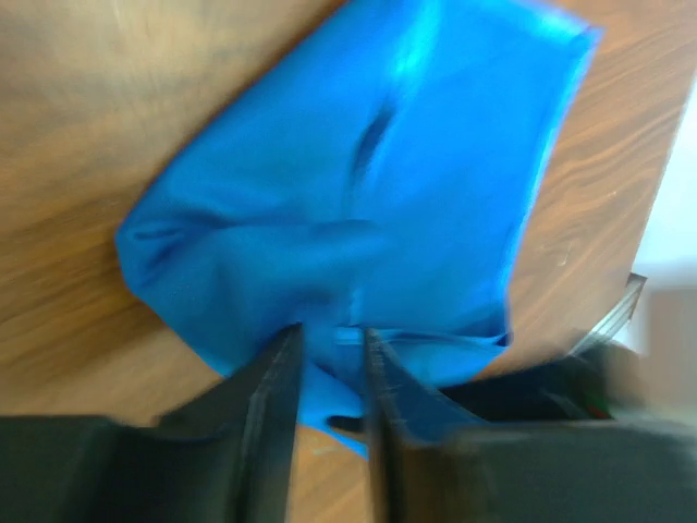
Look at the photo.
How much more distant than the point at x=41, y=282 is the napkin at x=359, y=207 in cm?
The gap is 6.7 cm.
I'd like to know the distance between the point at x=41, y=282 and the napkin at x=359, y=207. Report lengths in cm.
About 11.6 cm, straight-line.
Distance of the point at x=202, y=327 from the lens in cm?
The point at x=202, y=327 sits about 14.6 cm away.
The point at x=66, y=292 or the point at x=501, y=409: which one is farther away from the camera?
the point at x=501, y=409
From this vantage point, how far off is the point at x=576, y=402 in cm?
Around 14.1 cm.
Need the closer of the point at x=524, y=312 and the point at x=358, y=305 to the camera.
That would be the point at x=358, y=305.
